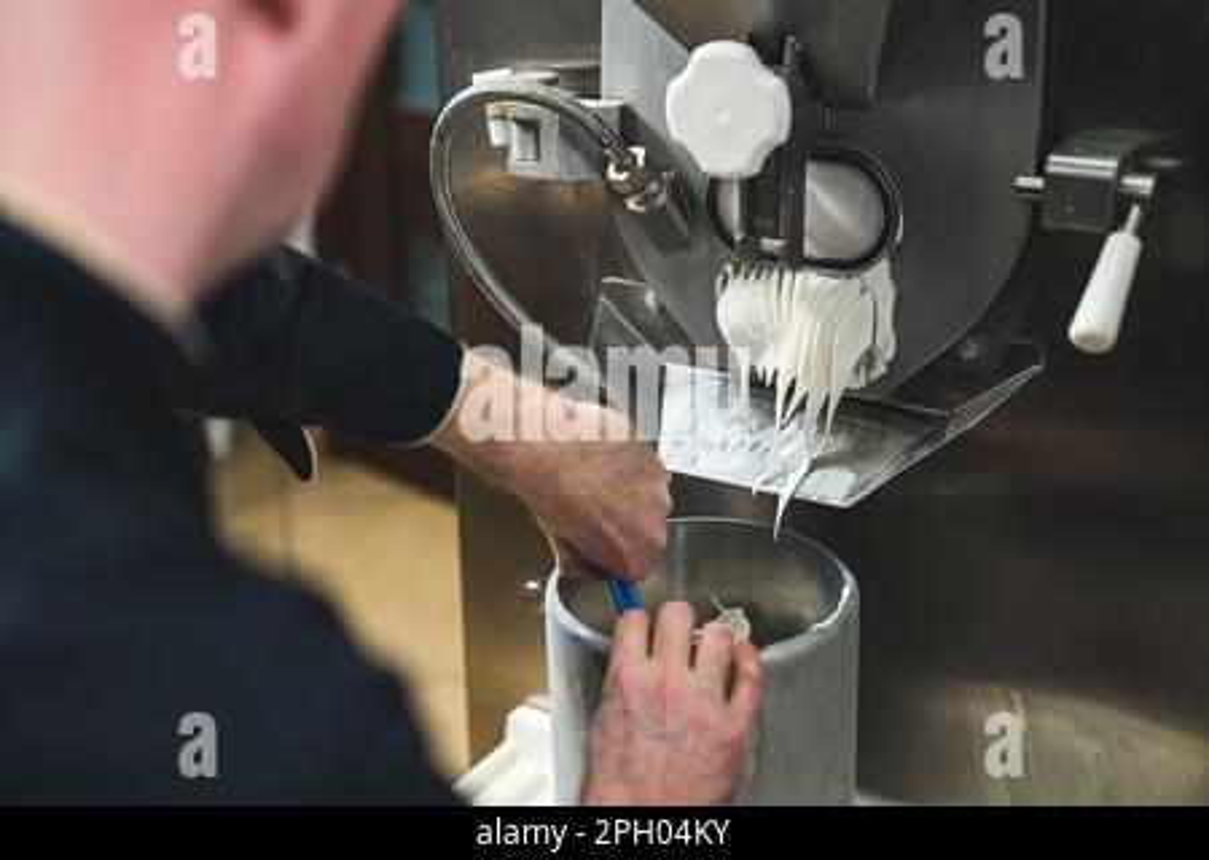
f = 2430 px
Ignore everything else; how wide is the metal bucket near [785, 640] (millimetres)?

185 mm

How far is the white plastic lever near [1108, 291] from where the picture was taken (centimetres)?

144.3 cm

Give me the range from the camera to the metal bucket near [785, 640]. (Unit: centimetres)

160.3 cm

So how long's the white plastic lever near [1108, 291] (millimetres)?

91 mm

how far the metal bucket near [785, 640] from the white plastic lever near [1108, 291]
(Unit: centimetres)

32.7 cm

